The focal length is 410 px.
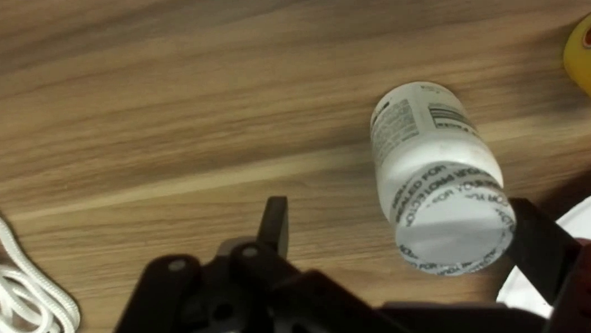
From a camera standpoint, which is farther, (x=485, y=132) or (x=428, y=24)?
(x=485, y=132)

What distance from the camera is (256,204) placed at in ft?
0.80

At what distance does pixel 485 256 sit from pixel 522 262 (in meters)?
0.02

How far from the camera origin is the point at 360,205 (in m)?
0.24

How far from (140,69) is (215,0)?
53 millimetres

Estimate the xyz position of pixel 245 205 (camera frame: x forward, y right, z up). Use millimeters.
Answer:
(245, -29, -23)

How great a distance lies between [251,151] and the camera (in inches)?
8.82

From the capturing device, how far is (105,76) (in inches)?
8.26

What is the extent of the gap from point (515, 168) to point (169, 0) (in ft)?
0.63

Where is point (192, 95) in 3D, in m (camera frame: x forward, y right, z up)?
(0.210, -0.052, 0.036)

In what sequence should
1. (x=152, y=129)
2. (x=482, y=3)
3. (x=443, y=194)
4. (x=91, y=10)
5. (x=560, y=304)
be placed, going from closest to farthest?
(x=560, y=304) < (x=443, y=194) < (x=482, y=3) < (x=91, y=10) < (x=152, y=129)

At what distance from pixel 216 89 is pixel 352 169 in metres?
0.08

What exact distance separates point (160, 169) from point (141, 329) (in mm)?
158

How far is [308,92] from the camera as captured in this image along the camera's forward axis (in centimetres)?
20.3

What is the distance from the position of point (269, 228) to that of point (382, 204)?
1.88 inches

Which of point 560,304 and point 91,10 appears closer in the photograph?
point 560,304

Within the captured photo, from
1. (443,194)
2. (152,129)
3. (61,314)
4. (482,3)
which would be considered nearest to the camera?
(443,194)

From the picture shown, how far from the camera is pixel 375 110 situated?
20.0 cm

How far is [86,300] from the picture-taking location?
307 millimetres

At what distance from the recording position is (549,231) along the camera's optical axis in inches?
4.95

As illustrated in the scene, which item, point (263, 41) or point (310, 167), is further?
point (310, 167)

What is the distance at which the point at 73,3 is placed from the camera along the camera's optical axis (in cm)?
19.2

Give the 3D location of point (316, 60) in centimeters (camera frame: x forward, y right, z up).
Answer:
(19.4, 1.0, 5.0)
